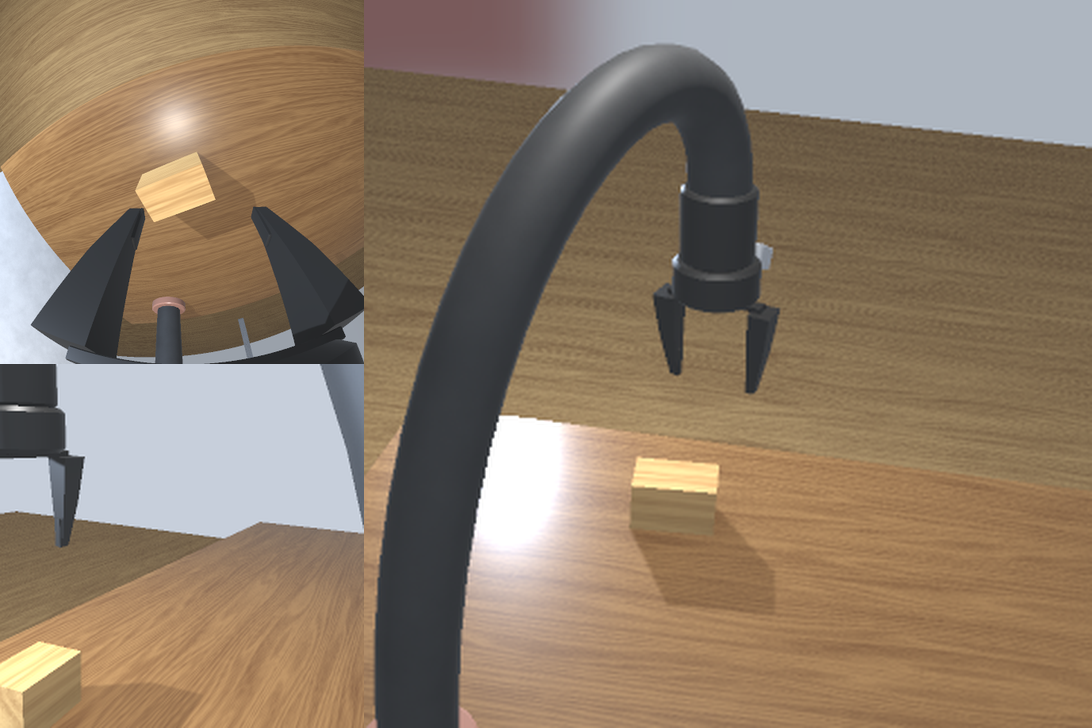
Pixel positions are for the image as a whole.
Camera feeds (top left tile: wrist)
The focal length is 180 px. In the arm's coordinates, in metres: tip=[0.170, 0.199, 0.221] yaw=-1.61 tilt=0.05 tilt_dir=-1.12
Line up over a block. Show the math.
Block: at (174, 188)
Spot straight below the gripper: (186, 153)
Gap right in the image ≈ -0.017 m
Gap up in the image ≈ -0.028 m
Image right, in the arm's axes = (cos(yaw), sin(yaw)) = (cos(-1.61), sin(-1.61)) = (-0.039, -0.999)
Image up, in the arm's axes = (-sin(yaw), cos(yaw)) = (0.999, -0.039)
Move = gap right × image right + gap up × image up = -0.017 × (-0.039, -0.999) + (-0.028) × (0.999, -0.039) = (-0.027, 0.018) m
Goal = tip + move = (0.170, 0.199) + (-0.027, 0.018) = (0.143, 0.217) m
Distance to move = √((-0.027)² + 0.018²) = 0.032 m
Lined up before moving (within 0.02 m)? 0.032 ≥ 0.02, so no
